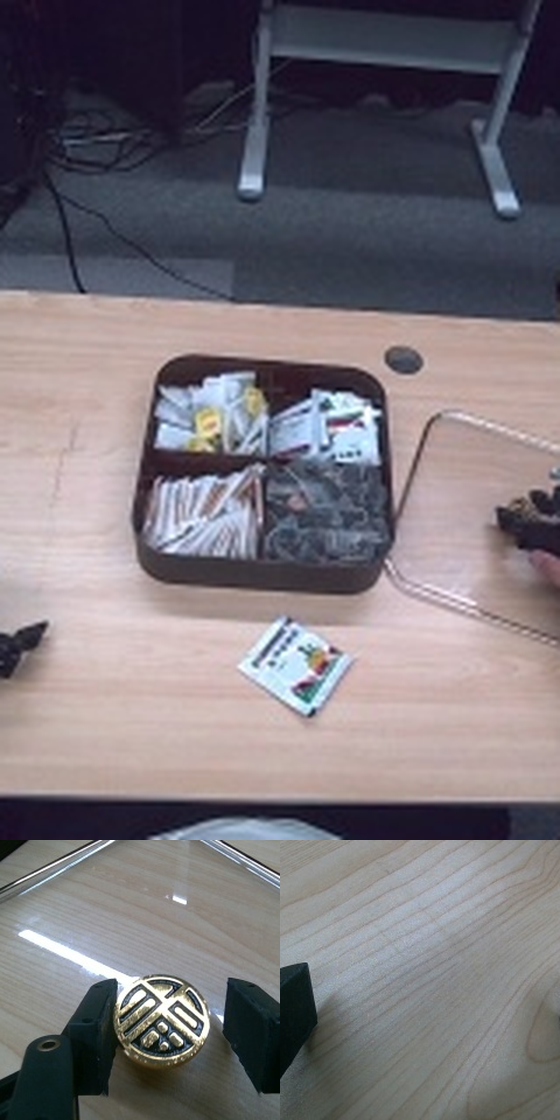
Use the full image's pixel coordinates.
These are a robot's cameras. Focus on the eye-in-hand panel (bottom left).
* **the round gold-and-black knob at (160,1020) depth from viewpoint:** 79 millimetres.
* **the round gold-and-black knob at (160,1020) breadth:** 30 millimetres.
